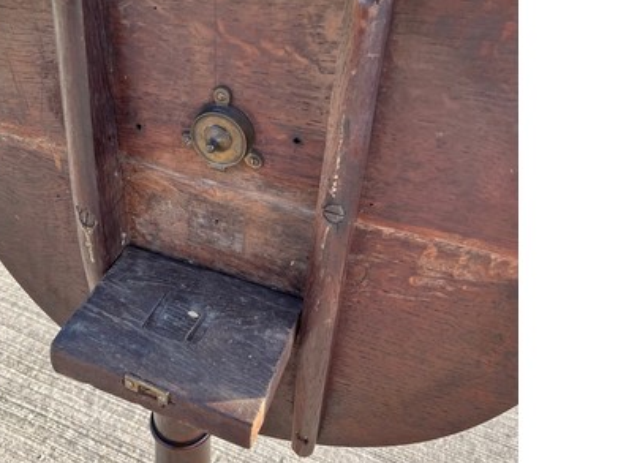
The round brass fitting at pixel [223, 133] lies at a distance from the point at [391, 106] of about 5.4 in.
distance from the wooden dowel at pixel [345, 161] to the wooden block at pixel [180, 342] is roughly 8.1 in
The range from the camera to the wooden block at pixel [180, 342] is 35.1 in.
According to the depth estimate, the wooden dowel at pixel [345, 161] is 31.8 in from the camera.
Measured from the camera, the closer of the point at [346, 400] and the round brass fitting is the round brass fitting.
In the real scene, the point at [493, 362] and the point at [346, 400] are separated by 5.8 in, point to point.
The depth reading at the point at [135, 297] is 36.4 in.
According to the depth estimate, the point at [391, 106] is 31.6 in from the camera.
